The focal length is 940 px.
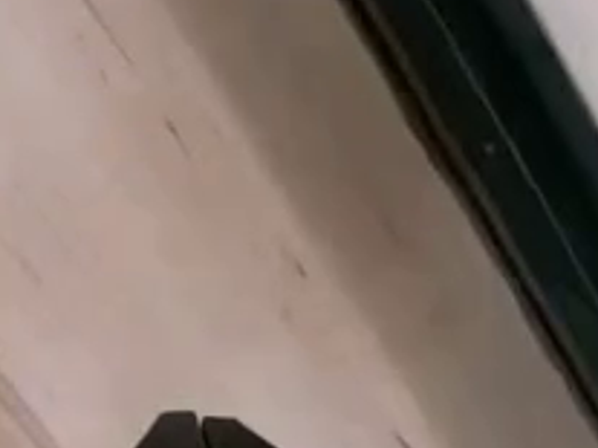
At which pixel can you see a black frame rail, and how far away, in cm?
[538,203], 16.5 cm

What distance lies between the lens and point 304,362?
175 millimetres

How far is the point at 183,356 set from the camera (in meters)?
0.171

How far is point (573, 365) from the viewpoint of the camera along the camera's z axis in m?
0.183

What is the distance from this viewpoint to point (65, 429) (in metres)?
0.169

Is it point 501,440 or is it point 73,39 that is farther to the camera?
point 501,440

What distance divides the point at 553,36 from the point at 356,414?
0.241ft

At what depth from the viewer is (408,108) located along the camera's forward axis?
6.78 inches

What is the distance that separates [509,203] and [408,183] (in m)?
0.018

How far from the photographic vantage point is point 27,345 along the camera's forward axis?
166mm

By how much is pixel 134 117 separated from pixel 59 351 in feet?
0.147

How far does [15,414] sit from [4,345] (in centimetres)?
1.4

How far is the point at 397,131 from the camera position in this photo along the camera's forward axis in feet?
0.567

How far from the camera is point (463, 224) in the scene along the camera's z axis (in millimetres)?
177

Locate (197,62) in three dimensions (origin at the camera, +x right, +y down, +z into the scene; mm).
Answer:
(-18, -28, 165)

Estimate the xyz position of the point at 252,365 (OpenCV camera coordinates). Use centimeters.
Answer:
(-0.9, 2.6, 17.4)
